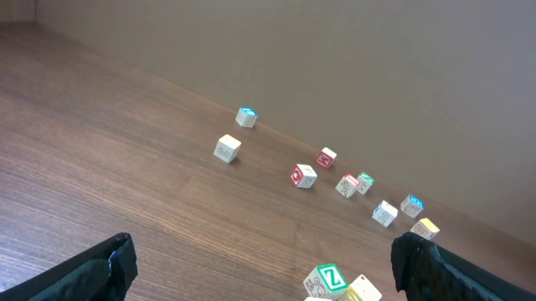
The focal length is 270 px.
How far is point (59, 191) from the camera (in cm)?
27.5
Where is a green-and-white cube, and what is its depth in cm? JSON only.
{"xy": [324, 283], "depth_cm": 28.2}
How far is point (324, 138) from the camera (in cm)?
63.8
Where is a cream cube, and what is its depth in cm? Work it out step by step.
Position in the image: (228, 146)
Endpoints: (221, 159), (232, 137)
Span in the image = √((232 - 221)² + (159 - 137)²) = 25 px
Actual span ≈ 3.9 cm
Distance from the camera = focal length × actual span / span in the image = 270 × 3.9 / 25 = 42.1 cm
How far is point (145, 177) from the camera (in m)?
0.340
